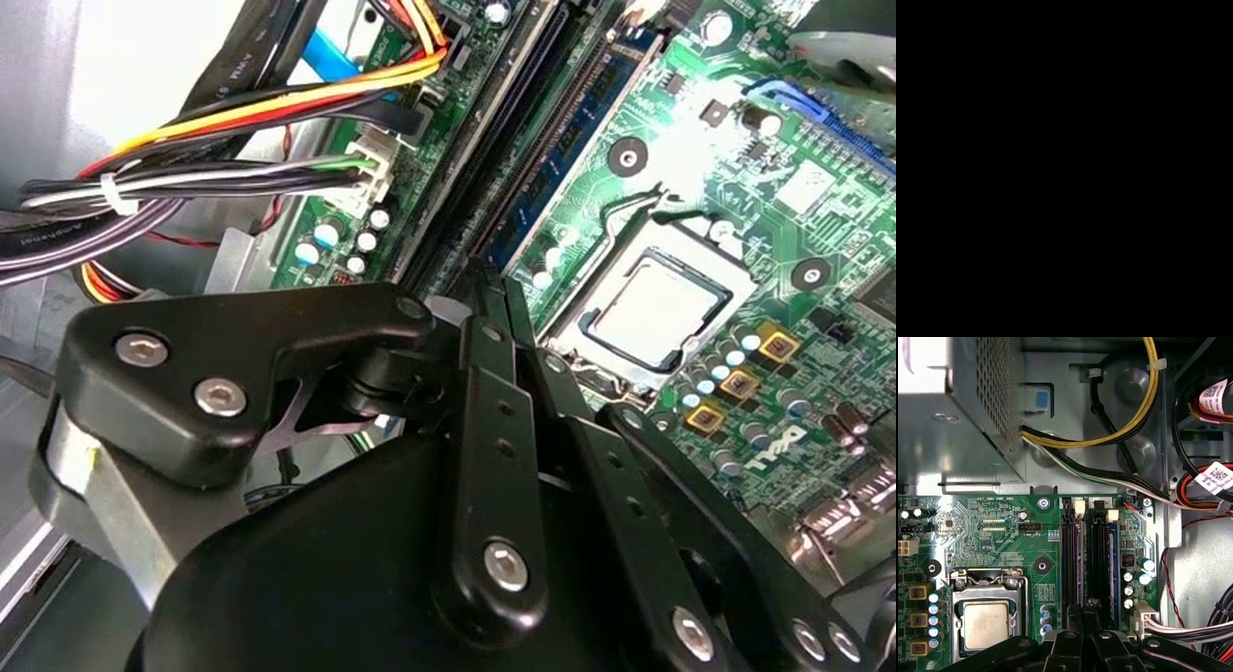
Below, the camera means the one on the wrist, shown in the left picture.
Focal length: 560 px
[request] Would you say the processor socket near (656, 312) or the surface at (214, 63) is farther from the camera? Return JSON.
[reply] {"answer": "processor socket near (656, 312)"}
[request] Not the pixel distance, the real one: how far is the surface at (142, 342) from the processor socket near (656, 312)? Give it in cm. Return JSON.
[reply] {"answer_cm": 15.7}
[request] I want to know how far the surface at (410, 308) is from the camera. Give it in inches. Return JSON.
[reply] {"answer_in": 4.7}
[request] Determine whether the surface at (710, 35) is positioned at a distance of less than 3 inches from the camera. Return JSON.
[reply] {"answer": false}
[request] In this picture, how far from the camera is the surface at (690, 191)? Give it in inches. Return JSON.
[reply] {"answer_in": 6.7}
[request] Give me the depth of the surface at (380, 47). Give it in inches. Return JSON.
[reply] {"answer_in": 6.0}
